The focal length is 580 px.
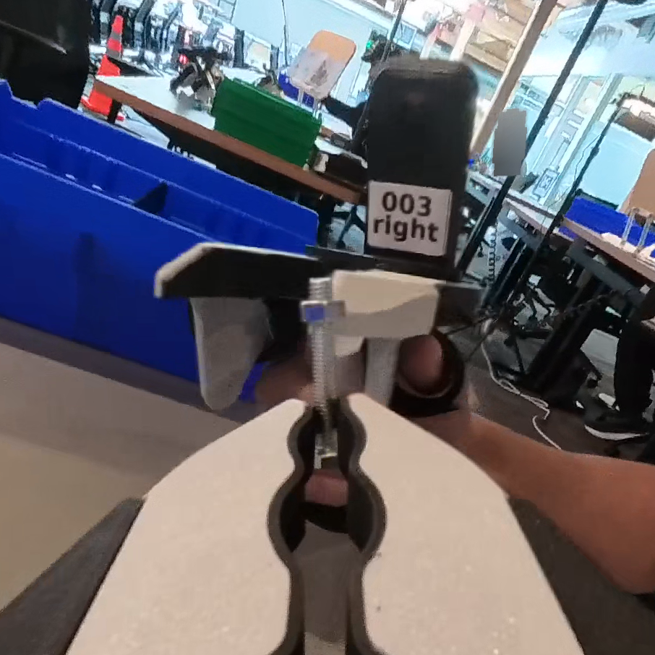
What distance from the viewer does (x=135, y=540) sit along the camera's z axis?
8.2 cm

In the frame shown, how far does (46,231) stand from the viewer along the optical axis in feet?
1.20

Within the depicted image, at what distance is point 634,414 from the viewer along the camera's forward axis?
2968mm

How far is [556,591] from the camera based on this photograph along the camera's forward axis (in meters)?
0.07

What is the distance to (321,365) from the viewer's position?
0.14 meters

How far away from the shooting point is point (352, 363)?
8.84 inches

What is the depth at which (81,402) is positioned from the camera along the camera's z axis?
13.35 inches
